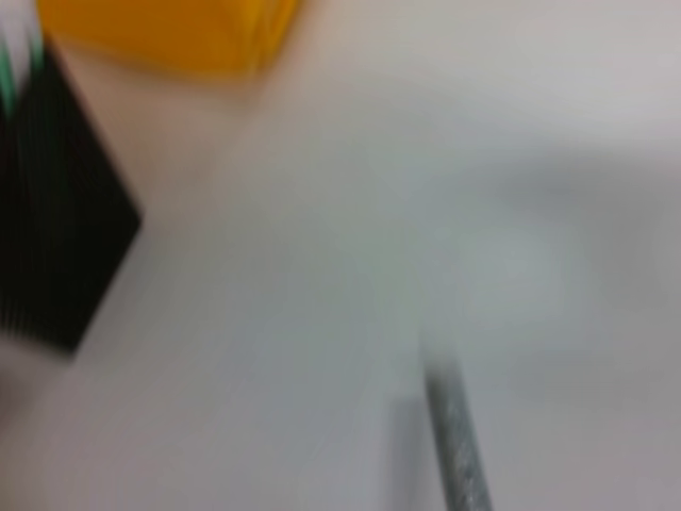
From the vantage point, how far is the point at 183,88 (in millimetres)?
361

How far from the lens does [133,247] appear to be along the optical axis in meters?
0.316

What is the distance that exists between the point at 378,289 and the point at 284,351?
2.09 inches

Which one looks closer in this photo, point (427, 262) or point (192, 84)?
point (427, 262)

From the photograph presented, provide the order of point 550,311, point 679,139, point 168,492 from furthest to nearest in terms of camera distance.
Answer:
point 679,139 > point 550,311 > point 168,492

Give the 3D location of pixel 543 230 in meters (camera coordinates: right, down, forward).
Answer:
(0.103, -0.013, 0.319)

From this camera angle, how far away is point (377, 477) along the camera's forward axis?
0.267m

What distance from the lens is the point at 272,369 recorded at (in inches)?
11.36

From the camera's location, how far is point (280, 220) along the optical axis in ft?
1.061

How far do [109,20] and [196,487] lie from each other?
21.1 cm

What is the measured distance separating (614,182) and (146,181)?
0.238 meters

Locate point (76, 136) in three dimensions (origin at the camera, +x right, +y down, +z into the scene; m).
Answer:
(-0.095, -0.045, 0.241)

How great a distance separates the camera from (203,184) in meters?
0.333

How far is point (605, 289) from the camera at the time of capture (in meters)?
0.305

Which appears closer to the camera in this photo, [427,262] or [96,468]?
[96,468]

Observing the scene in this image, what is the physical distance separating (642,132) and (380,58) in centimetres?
14.6

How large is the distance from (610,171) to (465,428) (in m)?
0.156

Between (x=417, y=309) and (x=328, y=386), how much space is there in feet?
0.181

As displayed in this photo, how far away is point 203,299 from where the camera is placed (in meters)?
0.304

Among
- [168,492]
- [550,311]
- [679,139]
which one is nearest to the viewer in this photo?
[168,492]

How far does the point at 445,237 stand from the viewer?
1.042ft

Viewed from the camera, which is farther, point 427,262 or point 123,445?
point 427,262

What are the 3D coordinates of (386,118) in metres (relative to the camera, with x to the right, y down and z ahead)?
(0.029, -0.075, 0.350)
